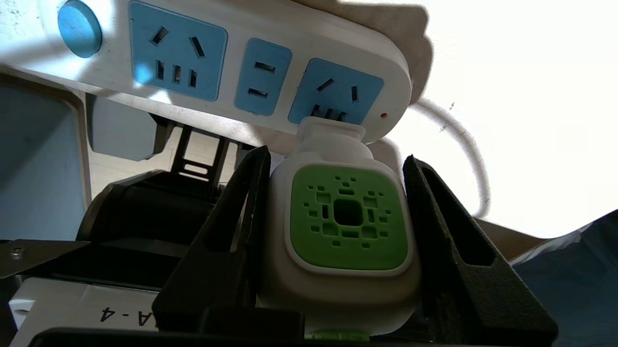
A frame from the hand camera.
The power strip at pixel (227, 72) is less than 0.3 metres from camera, true? Answer: yes
Point (440, 24) is less than 0.1 metres from camera, true? Answer: no
Point (446, 92) is less than 0.086 metres from camera, true? Answer: no
Point (98, 140) is less than 0.5 metres from camera, true? Answer: no
Point (262, 45) is less than 0.07 metres from camera, true? Answer: no
